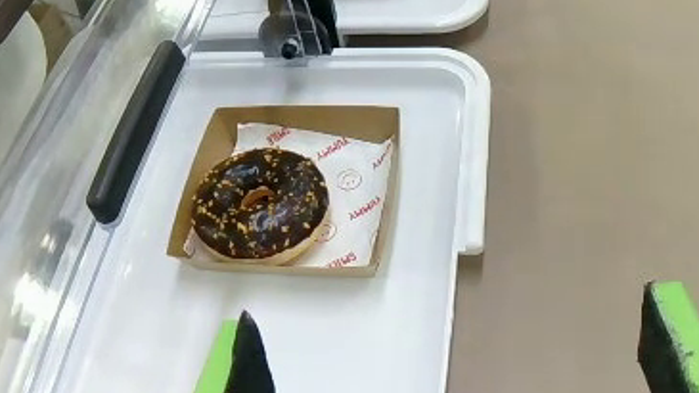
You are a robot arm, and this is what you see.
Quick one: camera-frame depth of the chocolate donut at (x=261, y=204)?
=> 45.1 cm
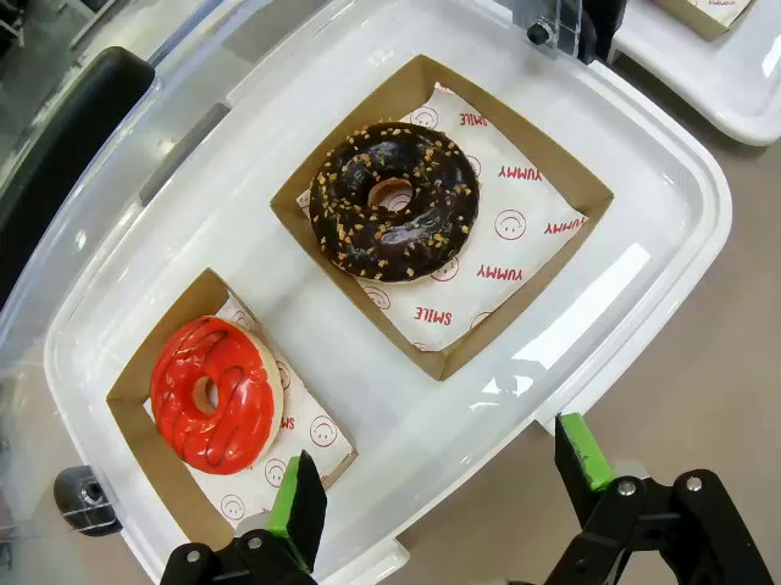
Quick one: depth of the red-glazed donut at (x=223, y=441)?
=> 23.0 cm
